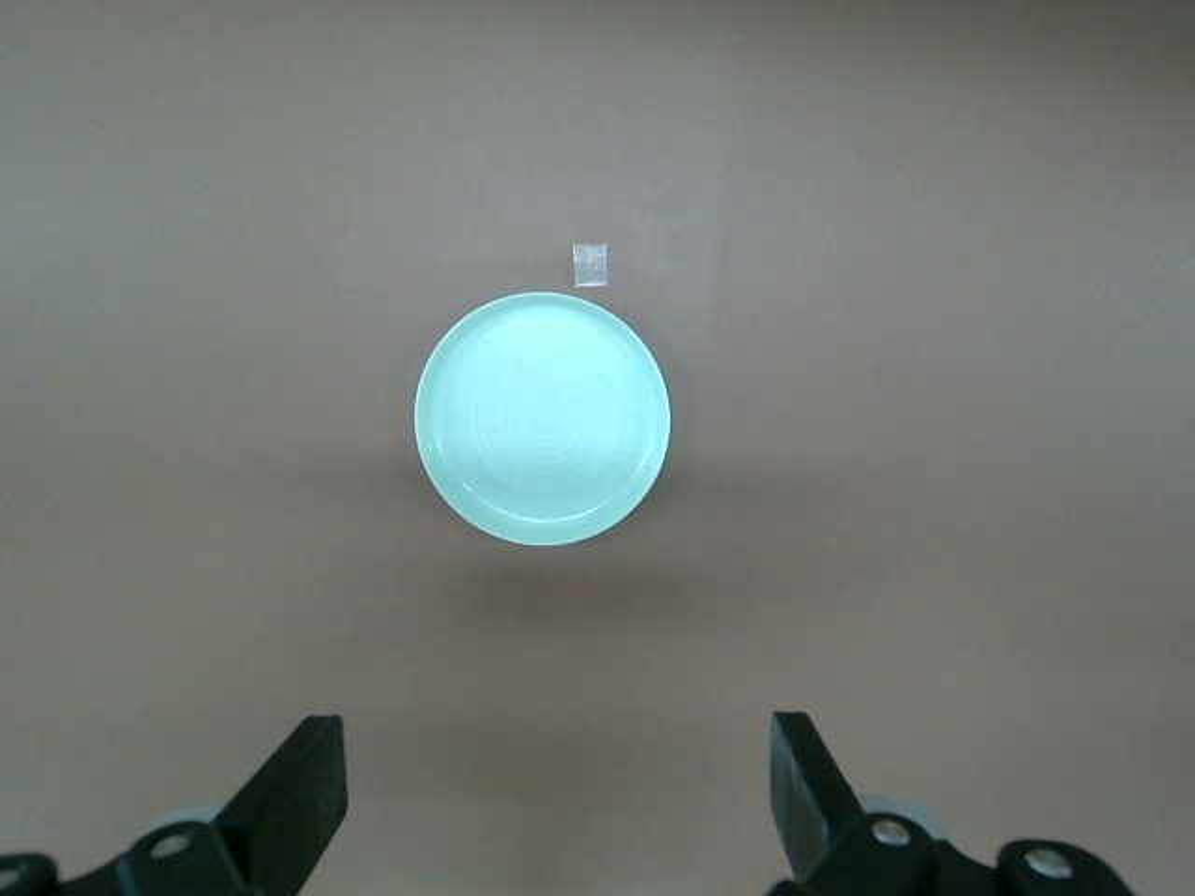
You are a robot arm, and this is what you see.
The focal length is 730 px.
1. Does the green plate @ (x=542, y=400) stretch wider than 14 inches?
Nope
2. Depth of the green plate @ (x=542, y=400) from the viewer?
About 21.1 inches
